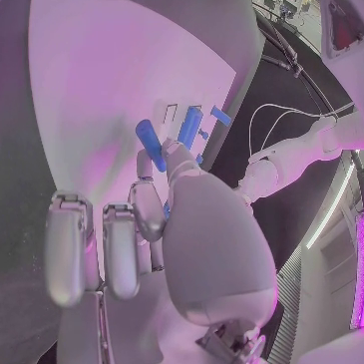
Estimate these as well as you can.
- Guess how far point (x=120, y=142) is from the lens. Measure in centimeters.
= 12
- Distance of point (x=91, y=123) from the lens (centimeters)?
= 8
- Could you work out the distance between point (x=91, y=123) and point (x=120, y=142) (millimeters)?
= 36
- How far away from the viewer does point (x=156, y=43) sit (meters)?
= 0.09
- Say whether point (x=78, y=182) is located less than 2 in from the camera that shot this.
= no
